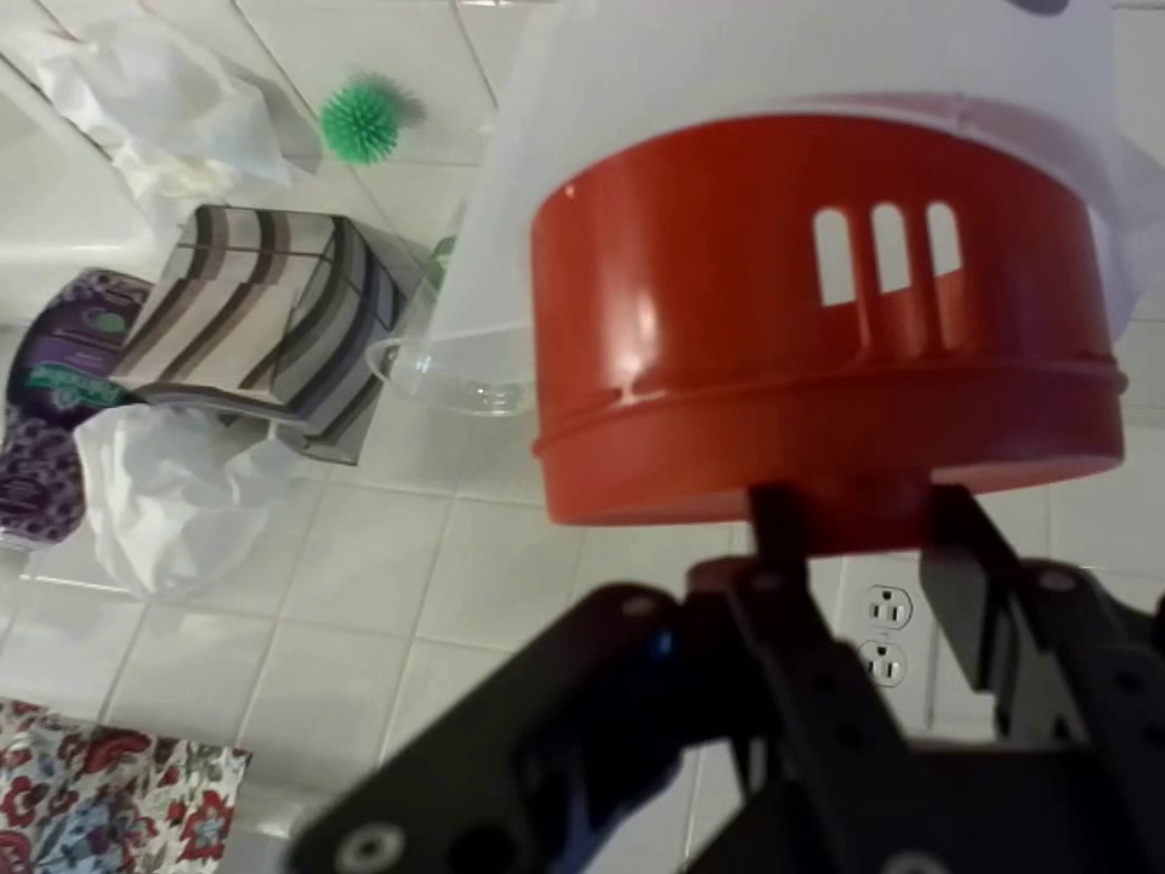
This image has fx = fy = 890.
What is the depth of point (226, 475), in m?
0.55
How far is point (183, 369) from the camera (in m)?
0.54
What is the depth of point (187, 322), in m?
0.55
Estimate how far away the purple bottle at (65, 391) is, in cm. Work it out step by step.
True span ≈ 23.9 cm
Opposite edges: (8, 577), (103, 270)
Apparent span = √((103 - 8)² + (577 - 270)²) = 321 px
Distance from the camera = focal length × true span / apparent span = 890 × 23.9 / 321 = 66.3 cm
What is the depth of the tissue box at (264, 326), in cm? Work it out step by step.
True span ≈ 13.5 cm
Opposite edges: (236, 413), (302, 214)
Apparent span = √((302 - 236)² + (413 - 214)²) = 210 px
Distance from the camera = focal length × true span / apparent span = 890 × 13.5 / 210 = 57.2 cm
